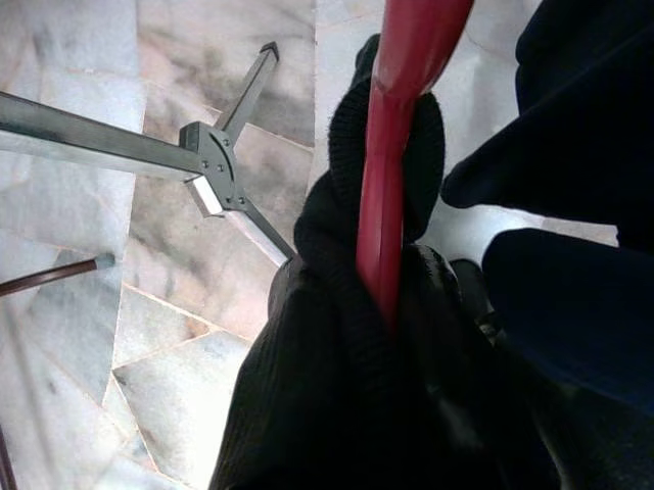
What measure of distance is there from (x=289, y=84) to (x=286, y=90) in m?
0.01

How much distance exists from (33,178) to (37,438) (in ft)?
1.93

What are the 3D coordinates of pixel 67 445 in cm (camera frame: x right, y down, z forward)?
(-58.1, 45.1, 92.1)

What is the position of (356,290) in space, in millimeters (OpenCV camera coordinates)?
(4, 7, 65)

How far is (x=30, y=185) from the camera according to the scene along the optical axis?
0.91 meters

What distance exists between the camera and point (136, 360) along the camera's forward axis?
0.88 metres

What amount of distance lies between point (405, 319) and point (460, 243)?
2.020ft

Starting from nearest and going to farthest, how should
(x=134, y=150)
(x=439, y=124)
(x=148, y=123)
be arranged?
(x=439, y=124)
(x=134, y=150)
(x=148, y=123)

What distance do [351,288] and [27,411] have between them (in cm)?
118.0

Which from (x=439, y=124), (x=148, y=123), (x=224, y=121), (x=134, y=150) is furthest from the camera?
(x=148, y=123)

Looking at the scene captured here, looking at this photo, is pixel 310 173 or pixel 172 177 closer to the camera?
pixel 172 177

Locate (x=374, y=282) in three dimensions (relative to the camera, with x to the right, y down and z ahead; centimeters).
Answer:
(0.7, 0.6, 6.6)

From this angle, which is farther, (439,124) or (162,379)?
(162,379)

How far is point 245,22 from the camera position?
0.75 meters

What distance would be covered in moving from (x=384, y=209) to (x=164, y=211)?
0.84 metres

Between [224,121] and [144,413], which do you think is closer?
[224,121]

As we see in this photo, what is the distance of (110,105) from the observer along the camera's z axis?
2.711 feet

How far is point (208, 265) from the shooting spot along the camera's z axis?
0.82 m

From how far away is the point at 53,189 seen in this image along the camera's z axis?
89.4 centimetres

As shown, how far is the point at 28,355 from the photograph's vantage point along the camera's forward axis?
936 millimetres

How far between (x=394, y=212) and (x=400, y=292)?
0.01m

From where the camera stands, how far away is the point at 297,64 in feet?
2.37

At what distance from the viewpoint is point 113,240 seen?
2.831 ft
